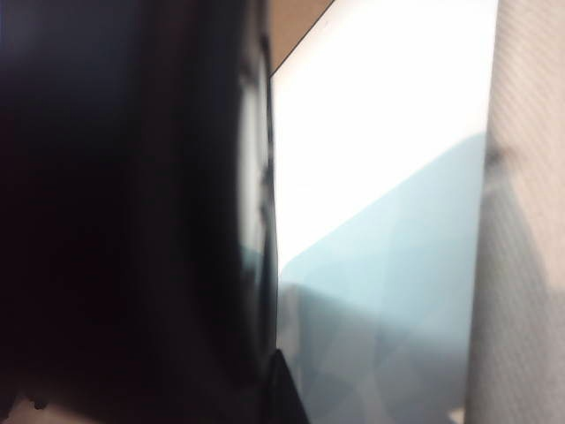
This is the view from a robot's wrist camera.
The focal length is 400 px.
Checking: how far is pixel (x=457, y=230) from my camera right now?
Approx. 14.4 centimetres
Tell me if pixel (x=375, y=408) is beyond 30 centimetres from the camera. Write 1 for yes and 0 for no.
0
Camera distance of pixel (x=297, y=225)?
Approx. 20.3 centimetres
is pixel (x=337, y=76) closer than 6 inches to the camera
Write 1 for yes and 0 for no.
0
